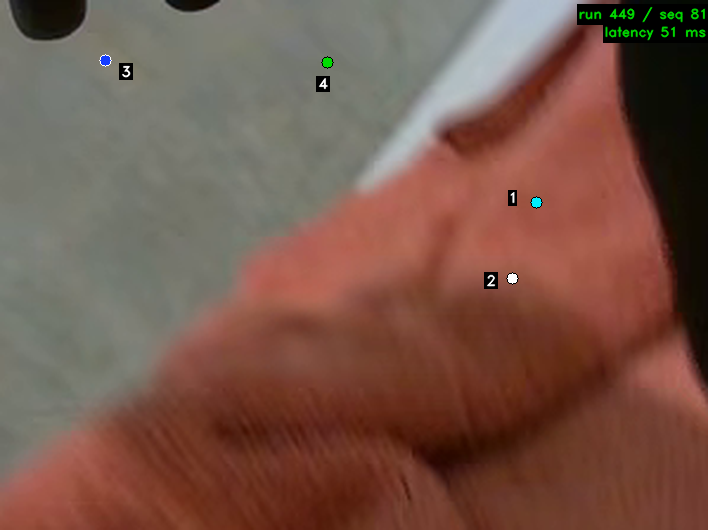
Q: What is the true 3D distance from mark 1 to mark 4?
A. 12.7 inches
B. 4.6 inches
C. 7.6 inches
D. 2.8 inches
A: A. 12.7 inches
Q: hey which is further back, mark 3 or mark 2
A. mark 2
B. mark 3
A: B. mark 3
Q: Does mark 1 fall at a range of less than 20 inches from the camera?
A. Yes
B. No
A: A. Yes
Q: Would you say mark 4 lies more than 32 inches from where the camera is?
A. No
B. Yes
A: A. No
